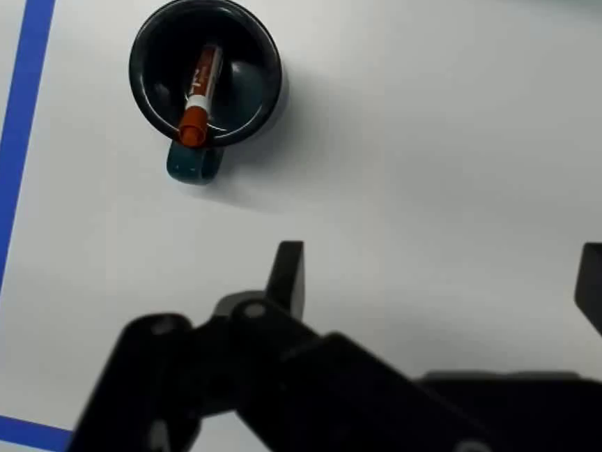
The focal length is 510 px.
Viewed in portrait after a clockwise quarter-turn, does the cup lie toward the bottom or top?
Top.
Suppose a fan blew on the cup from the side that faces away from the centre of the picture. Which way would it get pushed, right or left?
Right.
